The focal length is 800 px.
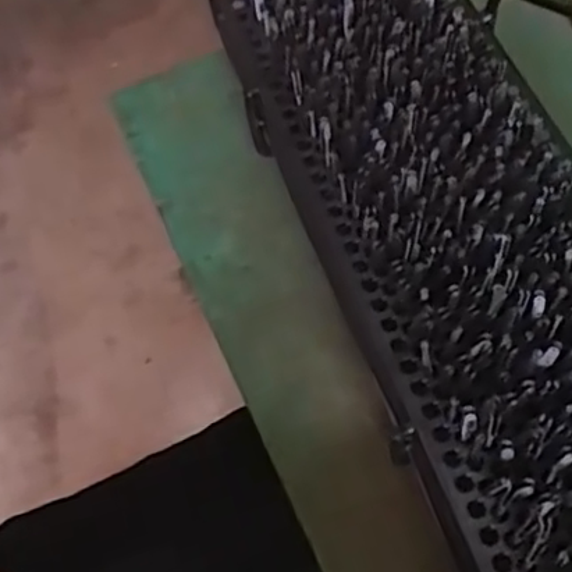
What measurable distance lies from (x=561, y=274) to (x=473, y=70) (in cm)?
13.2

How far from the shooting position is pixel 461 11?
0.457 meters

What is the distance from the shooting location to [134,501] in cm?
51.6

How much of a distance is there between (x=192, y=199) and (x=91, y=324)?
27.83 inches

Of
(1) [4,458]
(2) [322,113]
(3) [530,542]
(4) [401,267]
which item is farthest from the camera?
(1) [4,458]

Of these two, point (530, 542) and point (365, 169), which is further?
point (365, 169)

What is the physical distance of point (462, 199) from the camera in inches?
15.38

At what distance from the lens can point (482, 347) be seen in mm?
359

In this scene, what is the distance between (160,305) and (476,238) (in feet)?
2.783

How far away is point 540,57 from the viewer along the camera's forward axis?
1.763ft

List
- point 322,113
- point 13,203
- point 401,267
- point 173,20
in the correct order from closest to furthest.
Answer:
1. point 401,267
2. point 322,113
3. point 13,203
4. point 173,20

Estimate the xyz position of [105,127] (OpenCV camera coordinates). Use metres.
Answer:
(-0.297, -0.264, 1.348)

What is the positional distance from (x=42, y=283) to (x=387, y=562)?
3.075ft

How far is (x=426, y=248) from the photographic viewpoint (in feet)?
1.254

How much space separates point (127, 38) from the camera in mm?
1457

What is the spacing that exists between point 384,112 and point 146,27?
3.723 ft

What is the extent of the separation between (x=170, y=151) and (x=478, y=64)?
0.209 meters

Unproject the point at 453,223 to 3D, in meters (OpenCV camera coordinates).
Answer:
(0.082, -0.031, 0.386)

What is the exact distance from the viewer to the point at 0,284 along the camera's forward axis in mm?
1232

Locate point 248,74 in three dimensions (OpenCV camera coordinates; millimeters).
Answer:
(-22, -125, 472)

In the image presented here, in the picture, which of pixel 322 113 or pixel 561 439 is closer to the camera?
pixel 561 439

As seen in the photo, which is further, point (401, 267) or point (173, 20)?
point (173, 20)

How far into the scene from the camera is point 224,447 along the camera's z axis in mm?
527
